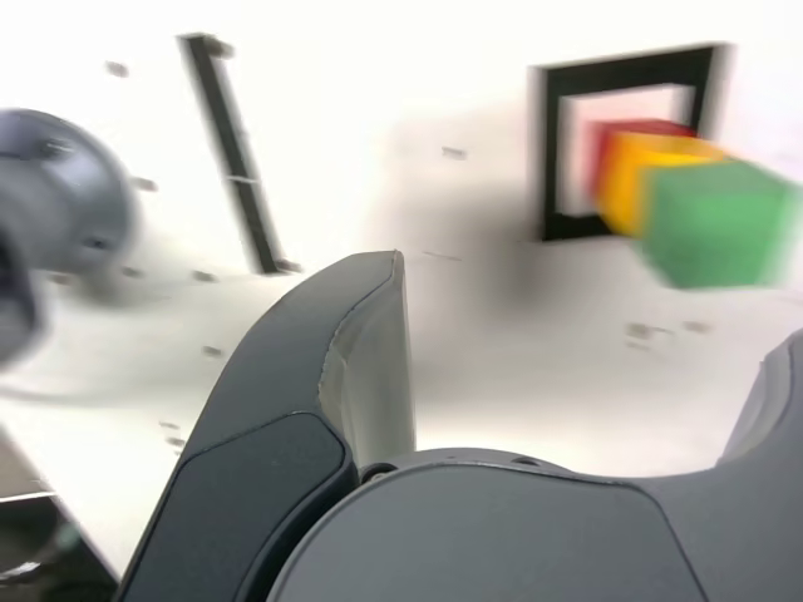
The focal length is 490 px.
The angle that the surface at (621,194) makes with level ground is 87 deg.
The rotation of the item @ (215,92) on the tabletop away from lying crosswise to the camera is 81 deg.
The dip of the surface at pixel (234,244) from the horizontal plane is 0 deg.
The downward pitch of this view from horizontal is 58 deg.
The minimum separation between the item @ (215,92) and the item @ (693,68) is 7 inches.
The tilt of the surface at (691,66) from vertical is 89 deg.
